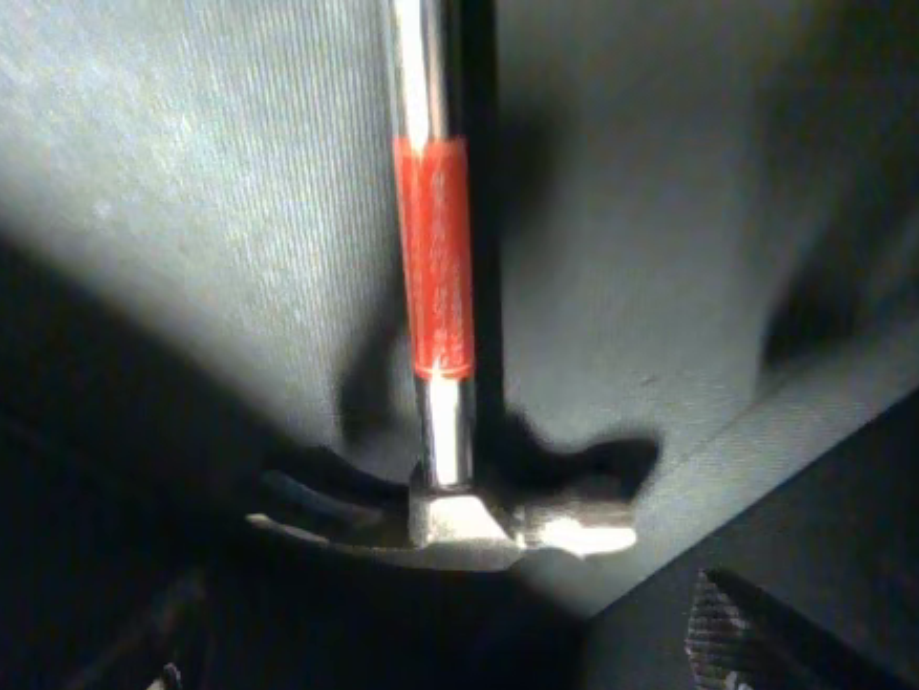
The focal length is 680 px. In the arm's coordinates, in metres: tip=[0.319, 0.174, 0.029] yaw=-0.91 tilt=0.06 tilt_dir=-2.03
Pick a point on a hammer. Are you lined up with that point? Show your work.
Hammer: at (450, 523)
Spot straight below the gripper: (442, 494)
Offset right in the picture ≈ 0.001 m
Offset up in the picture ≈ -0.007 m
Picture right, in the arm's axes = (cos(yaw), sin(yaw)) = (cos(-0.91), sin(-0.91)) = (0.614, -0.790)
Picture up, in the arm's axes = (-sin(yaw), cos(yaw)) = (0.790, 0.614)
Move = offset right × picture right + offset up × picture up = 0.001 × (0.614, -0.790) + (-0.007) × (0.790, 0.614) = (-0.005, -0.005) m
New position = tip + move = (0.319, 0.174) + (-0.005, -0.005) = (0.314, 0.169) m
Length of the move = √((-0.005)² + (-0.005)²) = 0.007 m
Lined up (within 0.02 m)? 0.007 < 0.02, so yes
